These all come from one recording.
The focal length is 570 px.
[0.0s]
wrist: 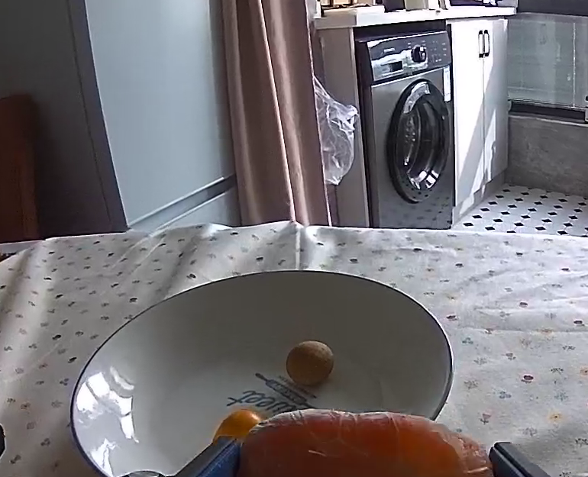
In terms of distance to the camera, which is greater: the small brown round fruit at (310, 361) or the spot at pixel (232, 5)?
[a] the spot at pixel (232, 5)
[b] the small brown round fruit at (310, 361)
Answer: a
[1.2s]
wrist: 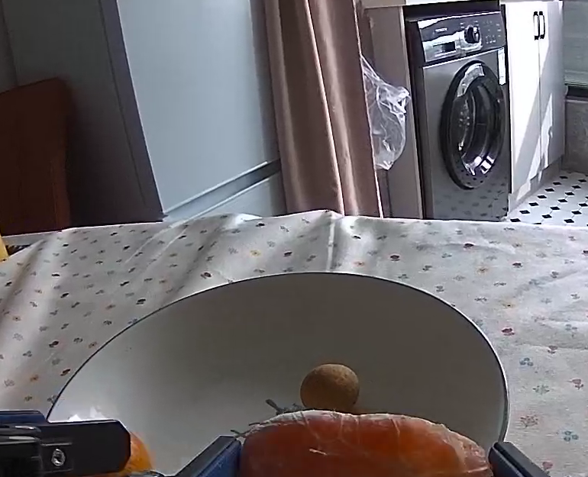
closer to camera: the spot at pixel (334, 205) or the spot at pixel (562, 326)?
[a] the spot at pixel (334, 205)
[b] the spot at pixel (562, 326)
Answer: b
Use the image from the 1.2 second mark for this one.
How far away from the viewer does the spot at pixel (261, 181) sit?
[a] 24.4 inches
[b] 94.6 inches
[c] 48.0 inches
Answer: c
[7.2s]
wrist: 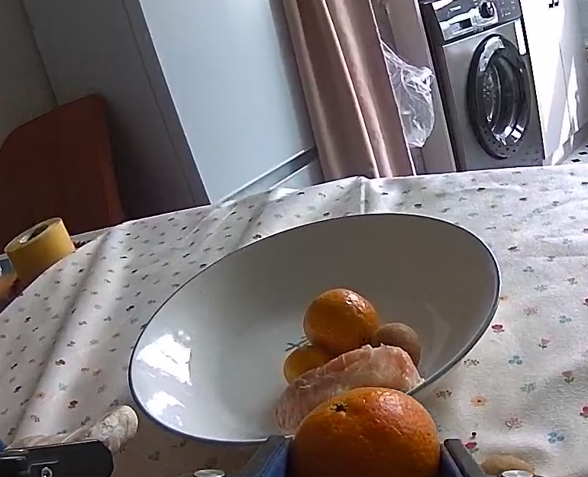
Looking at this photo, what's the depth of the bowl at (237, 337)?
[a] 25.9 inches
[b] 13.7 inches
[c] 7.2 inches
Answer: b
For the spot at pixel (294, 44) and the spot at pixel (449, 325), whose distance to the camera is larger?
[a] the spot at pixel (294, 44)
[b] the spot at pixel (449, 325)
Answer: a
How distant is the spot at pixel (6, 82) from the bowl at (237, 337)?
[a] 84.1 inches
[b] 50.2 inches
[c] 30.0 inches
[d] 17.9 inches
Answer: b
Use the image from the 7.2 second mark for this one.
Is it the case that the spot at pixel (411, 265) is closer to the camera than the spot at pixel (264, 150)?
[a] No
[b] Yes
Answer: b
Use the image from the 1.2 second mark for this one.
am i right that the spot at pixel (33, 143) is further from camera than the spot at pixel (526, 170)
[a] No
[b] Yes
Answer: a
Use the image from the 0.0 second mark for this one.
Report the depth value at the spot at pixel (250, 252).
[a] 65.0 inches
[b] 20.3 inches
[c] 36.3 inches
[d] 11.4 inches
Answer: b
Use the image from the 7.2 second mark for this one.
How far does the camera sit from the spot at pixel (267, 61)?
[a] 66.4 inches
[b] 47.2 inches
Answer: b
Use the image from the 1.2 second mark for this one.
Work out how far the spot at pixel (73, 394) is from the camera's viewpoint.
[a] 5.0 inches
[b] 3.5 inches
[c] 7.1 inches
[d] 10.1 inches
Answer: d
